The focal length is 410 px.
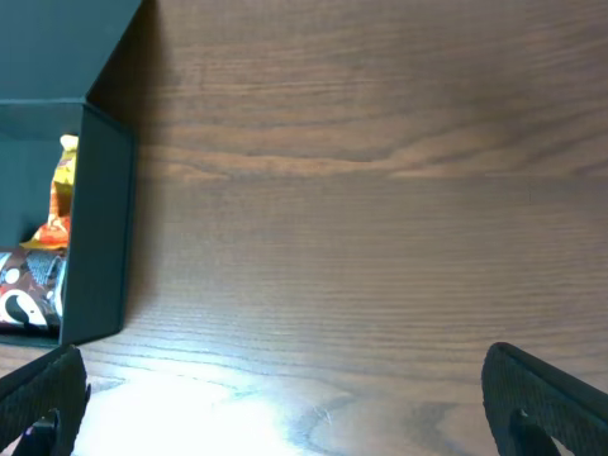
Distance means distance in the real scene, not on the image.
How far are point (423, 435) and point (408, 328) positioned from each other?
81 millimetres

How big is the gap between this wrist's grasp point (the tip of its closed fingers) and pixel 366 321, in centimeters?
25.2

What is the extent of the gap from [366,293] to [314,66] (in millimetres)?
203

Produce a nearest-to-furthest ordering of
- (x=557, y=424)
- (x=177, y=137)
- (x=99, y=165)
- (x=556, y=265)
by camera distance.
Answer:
(x=557, y=424)
(x=99, y=165)
(x=556, y=265)
(x=177, y=137)

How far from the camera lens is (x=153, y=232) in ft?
1.177

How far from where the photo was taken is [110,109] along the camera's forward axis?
14.84 inches

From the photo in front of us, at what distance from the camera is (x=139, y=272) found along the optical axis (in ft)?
1.165

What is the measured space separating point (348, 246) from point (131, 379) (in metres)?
0.219

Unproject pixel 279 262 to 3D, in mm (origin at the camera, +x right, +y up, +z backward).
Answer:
(-21, -29, -347)

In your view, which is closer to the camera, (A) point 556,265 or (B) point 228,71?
(A) point 556,265

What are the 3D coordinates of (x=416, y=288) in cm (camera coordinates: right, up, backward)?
(9.0, -4.8, -33.7)

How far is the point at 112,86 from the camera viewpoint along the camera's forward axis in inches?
14.95

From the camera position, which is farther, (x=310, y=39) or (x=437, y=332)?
(x=310, y=39)

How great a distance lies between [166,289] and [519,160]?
314mm

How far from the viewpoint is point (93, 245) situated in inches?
12.03

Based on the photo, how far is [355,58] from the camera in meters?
0.364

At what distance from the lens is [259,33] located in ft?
1.229

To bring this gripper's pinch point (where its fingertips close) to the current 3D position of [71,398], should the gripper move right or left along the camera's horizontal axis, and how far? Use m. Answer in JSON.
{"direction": "left", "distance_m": 0.044}

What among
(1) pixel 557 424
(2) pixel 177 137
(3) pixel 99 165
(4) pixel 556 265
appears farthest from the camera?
(2) pixel 177 137

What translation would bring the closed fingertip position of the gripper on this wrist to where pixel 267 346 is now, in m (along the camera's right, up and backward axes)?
(-0.024, -0.064, -0.245)

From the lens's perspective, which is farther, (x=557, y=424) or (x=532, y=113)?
(x=532, y=113)

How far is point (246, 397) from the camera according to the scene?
0.336 meters

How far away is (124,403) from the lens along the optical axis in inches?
13.49

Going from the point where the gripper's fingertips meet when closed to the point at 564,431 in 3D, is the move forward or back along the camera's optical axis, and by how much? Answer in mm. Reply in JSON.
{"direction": "back", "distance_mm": 23}

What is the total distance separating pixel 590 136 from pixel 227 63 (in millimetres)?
312

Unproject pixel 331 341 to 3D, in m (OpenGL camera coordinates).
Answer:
(0.022, -0.092, -0.337)

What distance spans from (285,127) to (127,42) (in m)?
0.180
